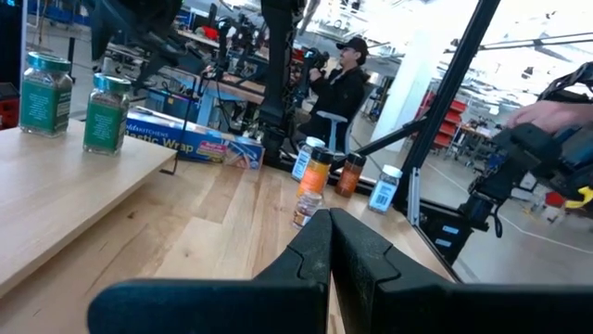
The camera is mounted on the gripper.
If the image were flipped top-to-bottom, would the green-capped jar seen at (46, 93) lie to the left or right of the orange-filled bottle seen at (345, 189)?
left

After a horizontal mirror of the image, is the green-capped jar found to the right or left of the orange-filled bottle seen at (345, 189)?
right

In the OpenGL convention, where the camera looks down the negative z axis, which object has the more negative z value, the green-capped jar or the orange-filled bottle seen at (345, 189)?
the orange-filled bottle

